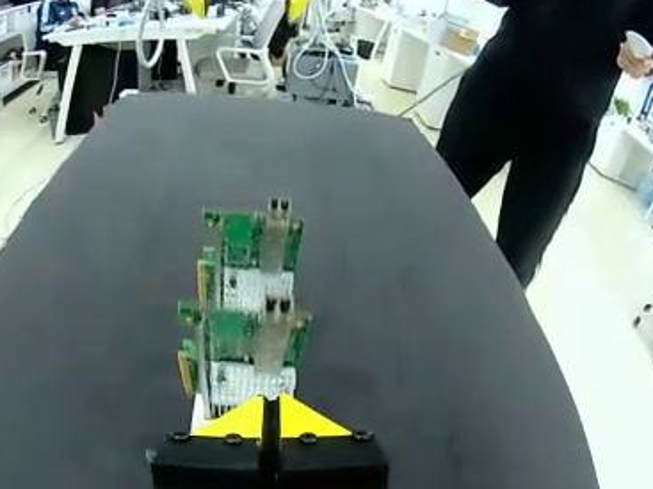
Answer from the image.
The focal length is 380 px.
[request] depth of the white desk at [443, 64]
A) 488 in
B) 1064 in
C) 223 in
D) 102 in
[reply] D
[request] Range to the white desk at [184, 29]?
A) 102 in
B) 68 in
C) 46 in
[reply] B
